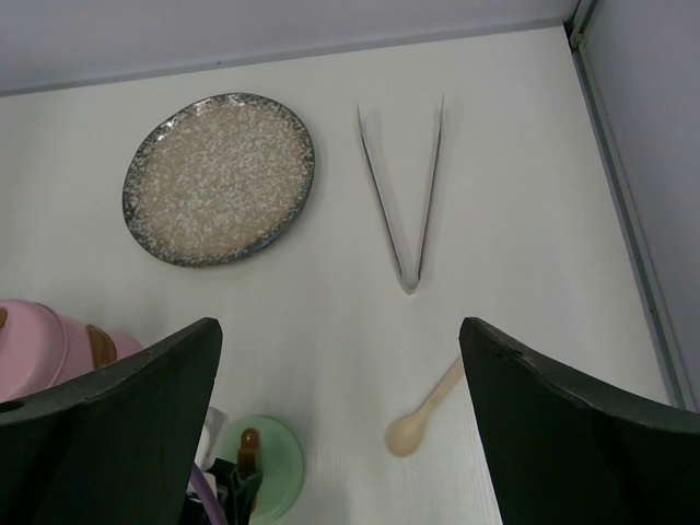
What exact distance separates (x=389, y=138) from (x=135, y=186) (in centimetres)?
36.5

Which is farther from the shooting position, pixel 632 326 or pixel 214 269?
pixel 214 269

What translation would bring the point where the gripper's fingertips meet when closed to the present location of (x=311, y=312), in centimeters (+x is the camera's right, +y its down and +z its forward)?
(-4.3, 3.5, 36.7)

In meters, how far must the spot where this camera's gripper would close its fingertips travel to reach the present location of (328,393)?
0.35

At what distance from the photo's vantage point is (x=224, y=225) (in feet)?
1.86

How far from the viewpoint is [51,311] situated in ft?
1.30

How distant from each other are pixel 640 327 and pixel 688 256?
9.0 cm

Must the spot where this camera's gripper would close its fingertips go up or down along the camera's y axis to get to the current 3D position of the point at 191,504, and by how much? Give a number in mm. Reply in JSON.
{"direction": "down", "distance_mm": 156}

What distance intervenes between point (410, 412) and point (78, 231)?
1.699ft

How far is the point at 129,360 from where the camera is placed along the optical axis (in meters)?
0.10

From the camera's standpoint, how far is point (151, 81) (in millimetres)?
691

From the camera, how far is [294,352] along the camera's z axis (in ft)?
1.64

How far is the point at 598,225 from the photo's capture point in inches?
20.04

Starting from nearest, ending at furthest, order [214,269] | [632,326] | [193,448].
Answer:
[193,448] → [632,326] → [214,269]

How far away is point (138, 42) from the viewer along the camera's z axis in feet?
2.18

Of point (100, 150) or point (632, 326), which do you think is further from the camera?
point (100, 150)

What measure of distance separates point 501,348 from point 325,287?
41.8cm

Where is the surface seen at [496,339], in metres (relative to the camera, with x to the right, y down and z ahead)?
(0.040, 0.020, 0.118)

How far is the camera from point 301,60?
664mm

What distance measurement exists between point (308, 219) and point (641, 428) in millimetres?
516

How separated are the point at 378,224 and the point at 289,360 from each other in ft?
0.66

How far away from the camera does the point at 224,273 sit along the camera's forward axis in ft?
1.80

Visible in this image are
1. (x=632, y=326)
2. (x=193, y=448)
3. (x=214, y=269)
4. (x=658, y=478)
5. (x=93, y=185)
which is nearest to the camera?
(x=658, y=478)

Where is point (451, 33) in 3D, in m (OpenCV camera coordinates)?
(0.155, -0.356, 0.649)

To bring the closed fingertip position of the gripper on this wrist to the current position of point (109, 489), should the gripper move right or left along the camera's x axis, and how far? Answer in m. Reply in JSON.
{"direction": "left", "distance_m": 0.041}

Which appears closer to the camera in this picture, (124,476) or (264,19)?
(124,476)

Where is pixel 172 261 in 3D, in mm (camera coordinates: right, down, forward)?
(-227, -5, 546)
